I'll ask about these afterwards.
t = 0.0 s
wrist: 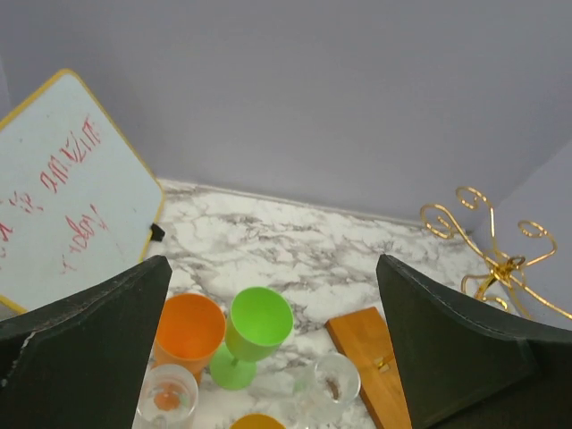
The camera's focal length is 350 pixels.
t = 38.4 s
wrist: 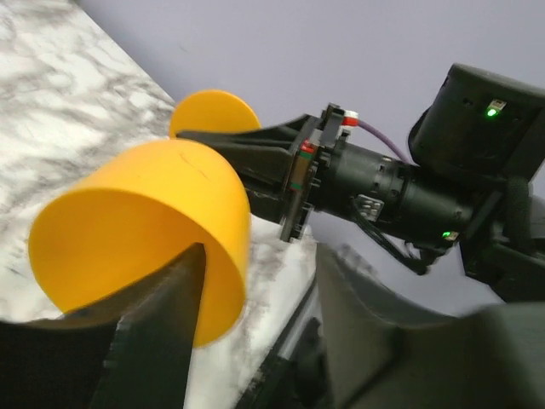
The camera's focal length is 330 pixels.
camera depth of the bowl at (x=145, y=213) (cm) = 12.5
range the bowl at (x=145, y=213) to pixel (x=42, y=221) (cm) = 3.5
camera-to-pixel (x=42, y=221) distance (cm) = 11.7
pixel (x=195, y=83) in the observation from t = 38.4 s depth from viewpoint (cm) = 65.6
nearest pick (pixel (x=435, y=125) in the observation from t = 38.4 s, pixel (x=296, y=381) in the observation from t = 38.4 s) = pixel (x=435, y=125) in the observation from t = 38.4 s
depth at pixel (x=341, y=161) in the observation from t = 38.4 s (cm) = 23.4
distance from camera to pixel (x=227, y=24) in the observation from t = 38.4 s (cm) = 58.5
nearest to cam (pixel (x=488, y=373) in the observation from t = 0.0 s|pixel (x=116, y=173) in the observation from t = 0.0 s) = pixel (x=488, y=373) in the observation from t = 0.0 s
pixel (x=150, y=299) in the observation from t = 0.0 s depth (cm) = 12.8
